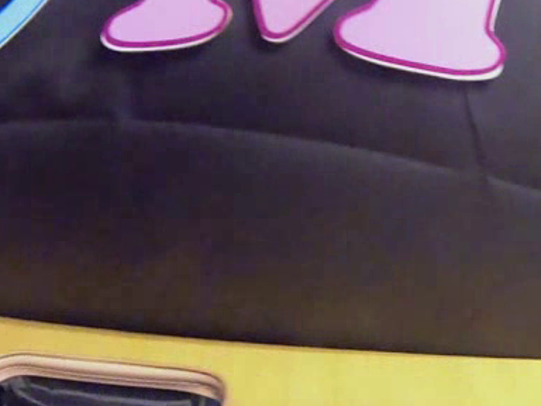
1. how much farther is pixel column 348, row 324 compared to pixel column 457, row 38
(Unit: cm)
approx. 9.2 centimetres
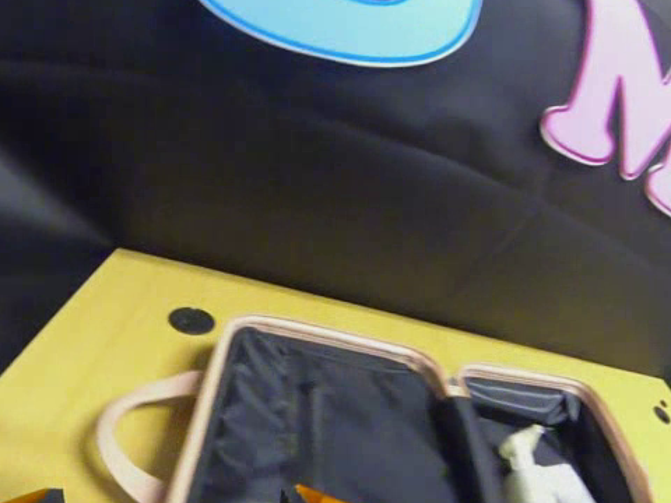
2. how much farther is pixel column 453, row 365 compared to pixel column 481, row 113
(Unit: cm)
approx. 15.0 centimetres
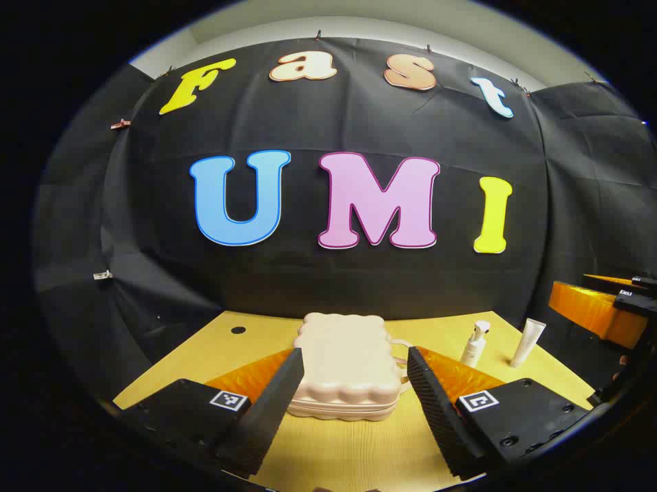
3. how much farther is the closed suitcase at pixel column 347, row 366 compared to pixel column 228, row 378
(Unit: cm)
approx. 24.4 centimetres
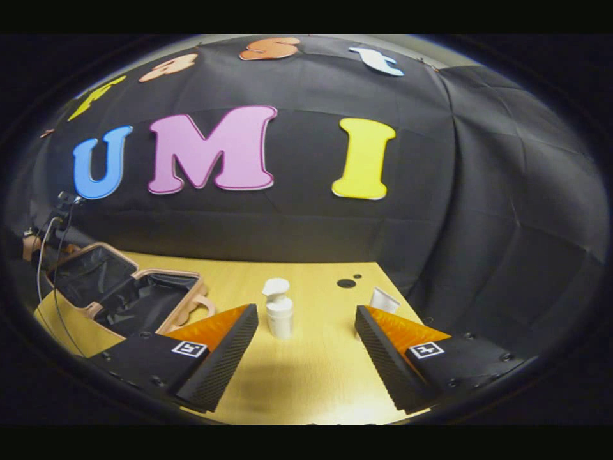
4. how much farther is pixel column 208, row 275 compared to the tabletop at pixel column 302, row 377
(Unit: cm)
approx. 30.6 centimetres
